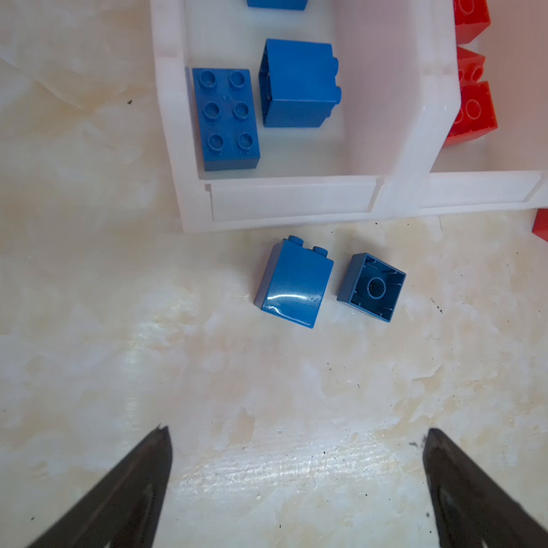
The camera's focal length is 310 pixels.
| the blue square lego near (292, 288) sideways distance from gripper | 0.3 centimeters to the left. |
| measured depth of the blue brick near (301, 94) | 16.7 centimeters. |
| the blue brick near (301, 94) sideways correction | 0.2 centimeters to the right. |
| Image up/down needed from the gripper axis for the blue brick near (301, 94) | Up. |
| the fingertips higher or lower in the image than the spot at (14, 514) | Higher. |
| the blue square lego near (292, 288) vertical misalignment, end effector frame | 0.4 centimeters up. |
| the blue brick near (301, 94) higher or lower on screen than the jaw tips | Higher. |
